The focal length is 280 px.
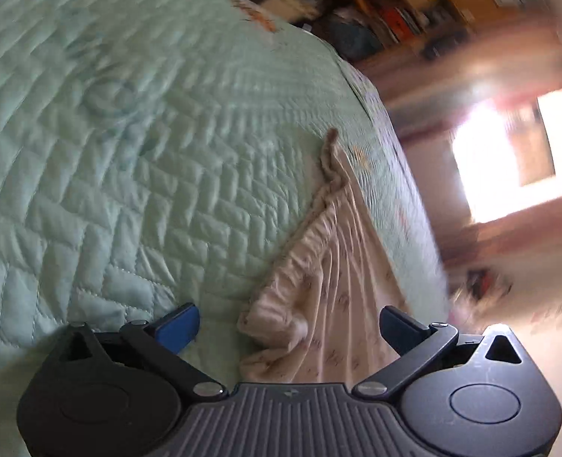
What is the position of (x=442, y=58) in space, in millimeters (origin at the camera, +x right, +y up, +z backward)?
(1261, 1374, -1641)

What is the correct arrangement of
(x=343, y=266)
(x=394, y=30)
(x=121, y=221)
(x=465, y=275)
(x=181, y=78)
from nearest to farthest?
(x=121, y=221)
(x=181, y=78)
(x=343, y=266)
(x=394, y=30)
(x=465, y=275)

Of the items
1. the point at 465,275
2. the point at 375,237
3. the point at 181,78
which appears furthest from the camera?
the point at 465,275

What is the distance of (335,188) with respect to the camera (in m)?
0.322

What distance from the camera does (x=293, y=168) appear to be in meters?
0.276

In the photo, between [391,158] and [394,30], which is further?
[394,30]

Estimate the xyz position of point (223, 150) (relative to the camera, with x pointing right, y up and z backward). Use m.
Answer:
(-0.041, 0.057, -0.193)

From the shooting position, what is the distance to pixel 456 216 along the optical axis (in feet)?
7.448

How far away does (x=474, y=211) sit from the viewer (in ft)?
7.252

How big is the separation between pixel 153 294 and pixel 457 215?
2752 millimetres

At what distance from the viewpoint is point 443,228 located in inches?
91.57

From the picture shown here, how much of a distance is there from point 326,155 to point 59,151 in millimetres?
311

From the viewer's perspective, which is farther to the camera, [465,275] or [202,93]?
[465,275]

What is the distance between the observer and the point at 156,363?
6.8cm

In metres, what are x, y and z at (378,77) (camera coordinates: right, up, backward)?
(0.768, 1.227, -1.925)

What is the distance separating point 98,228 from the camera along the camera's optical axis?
0.109m

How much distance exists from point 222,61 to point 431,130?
90.92 inches

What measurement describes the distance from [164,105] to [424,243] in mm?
1019

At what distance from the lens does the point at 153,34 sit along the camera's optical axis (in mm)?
150

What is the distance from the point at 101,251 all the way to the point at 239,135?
14.4 centimetres

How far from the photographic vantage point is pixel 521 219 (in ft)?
6.180

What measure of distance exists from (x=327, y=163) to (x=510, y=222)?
2621 mm

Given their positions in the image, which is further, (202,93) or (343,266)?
(343,266)
